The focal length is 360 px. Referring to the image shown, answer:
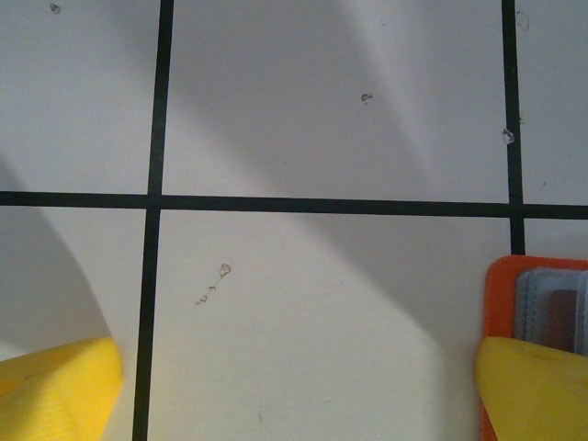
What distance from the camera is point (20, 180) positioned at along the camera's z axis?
0.10 meters

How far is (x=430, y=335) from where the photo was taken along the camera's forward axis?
96 mm

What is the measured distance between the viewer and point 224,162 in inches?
3.95

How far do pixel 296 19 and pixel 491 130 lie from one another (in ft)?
0.21

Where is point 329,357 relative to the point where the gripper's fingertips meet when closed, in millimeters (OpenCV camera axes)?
(8, 1, 2)

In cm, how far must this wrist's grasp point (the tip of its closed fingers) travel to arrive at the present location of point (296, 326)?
0.7

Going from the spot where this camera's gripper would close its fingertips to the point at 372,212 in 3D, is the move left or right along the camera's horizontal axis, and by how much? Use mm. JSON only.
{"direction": "right", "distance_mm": 20}

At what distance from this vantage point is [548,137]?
10.1 centimetres

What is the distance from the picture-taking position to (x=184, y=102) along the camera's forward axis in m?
0.10

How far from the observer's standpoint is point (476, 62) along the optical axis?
0.340ft

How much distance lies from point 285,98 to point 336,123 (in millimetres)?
16

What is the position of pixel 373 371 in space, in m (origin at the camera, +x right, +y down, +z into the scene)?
(0.021, 0.039, 0.095)

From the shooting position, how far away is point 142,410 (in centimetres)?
9.4

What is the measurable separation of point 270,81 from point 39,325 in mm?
91

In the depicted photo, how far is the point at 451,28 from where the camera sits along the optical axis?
105 millimetres

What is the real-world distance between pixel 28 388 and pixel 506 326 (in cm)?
10.9

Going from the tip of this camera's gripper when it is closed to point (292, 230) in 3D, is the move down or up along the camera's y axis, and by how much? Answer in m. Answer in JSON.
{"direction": "up", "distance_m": 0.032}

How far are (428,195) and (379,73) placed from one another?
37 mm

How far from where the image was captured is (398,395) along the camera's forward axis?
94 millimetres

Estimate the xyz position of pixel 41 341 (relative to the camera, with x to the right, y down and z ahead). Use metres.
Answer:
(-0.066, 0.031, 0.095)

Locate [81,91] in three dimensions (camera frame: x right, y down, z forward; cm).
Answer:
(-6.0, -3.7, 10.2)

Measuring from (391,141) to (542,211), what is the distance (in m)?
0.05
